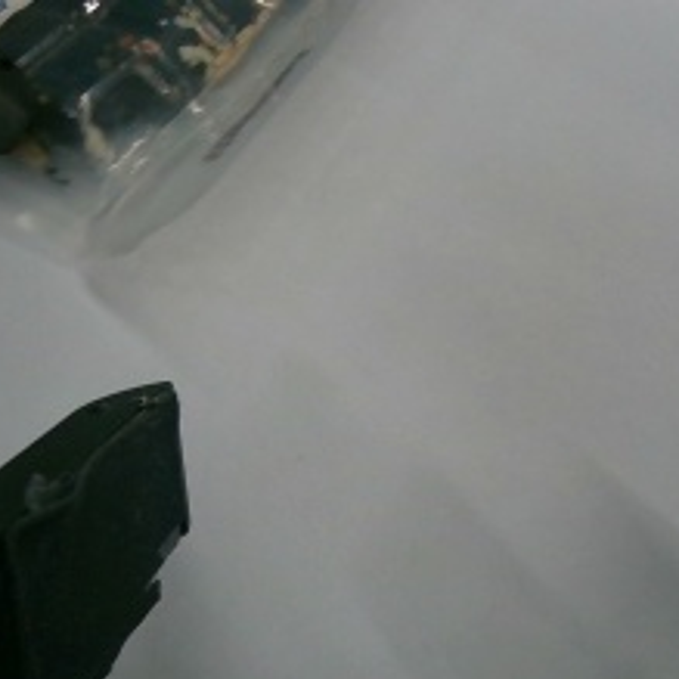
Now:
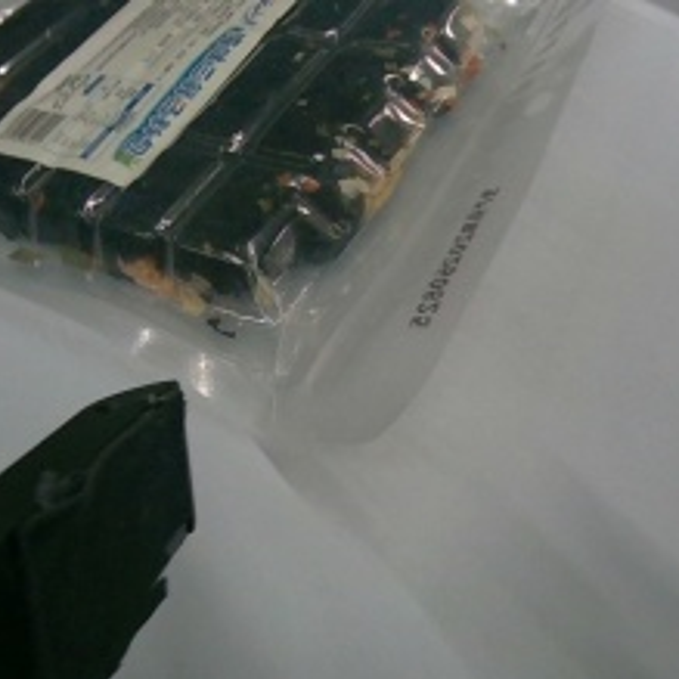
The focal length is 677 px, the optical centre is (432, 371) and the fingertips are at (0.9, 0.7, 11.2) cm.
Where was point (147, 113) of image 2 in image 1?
out of view
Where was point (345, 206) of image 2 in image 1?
[185, 71]
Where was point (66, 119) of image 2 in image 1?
out of view
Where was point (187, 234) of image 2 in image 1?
[28, 87]
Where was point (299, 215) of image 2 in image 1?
[134, 73]
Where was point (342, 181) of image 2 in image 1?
[183, 47]
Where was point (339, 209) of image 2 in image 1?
[179, 73]
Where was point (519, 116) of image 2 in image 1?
out of view
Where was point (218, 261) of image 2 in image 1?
[55, 114]
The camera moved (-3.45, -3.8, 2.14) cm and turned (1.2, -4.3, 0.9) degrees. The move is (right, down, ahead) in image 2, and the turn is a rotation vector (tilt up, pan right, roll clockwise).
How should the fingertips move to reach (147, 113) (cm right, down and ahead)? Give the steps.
Match in image 1: out of view, so can't triangulate
Depth by eye ≈ 19.8 cm
Right of the camera = (x − centre x) × depth ÷ focal length = (147 − 432) × 19.8 ÷ 677 = -8.3 cm
Down from the camera = (y − centre y) × depth ÷ focal length = (113 − 371) × 19.8 ÷ 677 = -7.5 cm
From the fingertips = (right, down, depth) − fingertips = (-8.3, -7.5, 19.8) − (0.9, 0.7, 11.2) = (-9.2, -8.2, 8.6) cm
If I closed now, would that point be between the fingertips? no
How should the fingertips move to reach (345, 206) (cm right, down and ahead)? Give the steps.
Match in image 1: (185, 71)
Lens distortion: small
Without the rotation = (185, 71) rotated by (-1.2, 4.3, -0.9) degrees = (239, 98)
Parallax in y = 98 − 206 = -108 px
Pixels from centre = 98 − 371 = -273 px
Depth = (focal length × move down − pixels from centre × move ahead) ÷ parallax = (677 × (-3.8) − (-273) × 2.14) ÷ (-108) = (-2572.6 − (-584.22)) ÷ (-108) = -1988.38 ÷ (-108) = 18.4 cm
Right of the camera = (x − centre x) × depth ÷ focal length = (345 − 432) × 18.4 ÷ 677 = -2.4 cm
Down from the camera = (y − centre y) × depth ÷ focal length = (206 − 371) × 18.4 ÷ 677 = -4.5 cm
From the fingertips = (right, down, depth) − fingertips = (-2.4, -4.5, 18.4) − (0.9, 0.7, 11.2) = (-3.3, -5.2, 7.2) cm
If I closed now, would that point be between the fingertips? no
